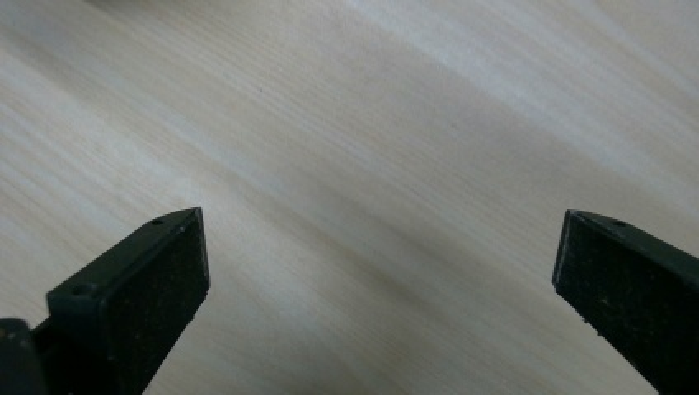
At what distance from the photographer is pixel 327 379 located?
0.148 m

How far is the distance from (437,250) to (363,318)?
0.134ft

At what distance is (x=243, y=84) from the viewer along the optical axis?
0.146 meters

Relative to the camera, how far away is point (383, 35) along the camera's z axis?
0.142 metres

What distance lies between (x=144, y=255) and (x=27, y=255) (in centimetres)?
13.4

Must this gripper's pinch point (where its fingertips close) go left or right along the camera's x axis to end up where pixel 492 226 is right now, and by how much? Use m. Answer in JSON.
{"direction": "right", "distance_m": 0.048}

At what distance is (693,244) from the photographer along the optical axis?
0.446 ft

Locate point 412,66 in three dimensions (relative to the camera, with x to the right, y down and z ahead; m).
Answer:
(0.025, -0.052, 0.142)

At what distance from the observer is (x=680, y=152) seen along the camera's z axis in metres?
0.136

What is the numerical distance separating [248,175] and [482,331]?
0.374 ft

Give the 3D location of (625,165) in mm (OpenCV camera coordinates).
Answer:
(107, -12, 137)

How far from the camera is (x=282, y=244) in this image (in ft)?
0.484

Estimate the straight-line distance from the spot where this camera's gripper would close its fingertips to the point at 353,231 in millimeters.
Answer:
34

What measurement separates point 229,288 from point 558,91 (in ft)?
0.503

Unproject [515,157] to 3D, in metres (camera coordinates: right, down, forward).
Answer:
(0.065, -0.016, 0.140)

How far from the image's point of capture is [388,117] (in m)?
0.143

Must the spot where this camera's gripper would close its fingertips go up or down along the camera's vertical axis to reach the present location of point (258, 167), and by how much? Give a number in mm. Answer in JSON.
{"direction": "up", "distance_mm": 19}

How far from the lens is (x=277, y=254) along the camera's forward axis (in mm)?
148

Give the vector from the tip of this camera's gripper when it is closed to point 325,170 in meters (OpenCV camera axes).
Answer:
(-0.018, -0.017, 0.033)

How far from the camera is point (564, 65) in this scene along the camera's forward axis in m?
0.137

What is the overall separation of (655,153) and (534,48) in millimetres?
61

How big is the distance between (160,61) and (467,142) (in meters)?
0.130
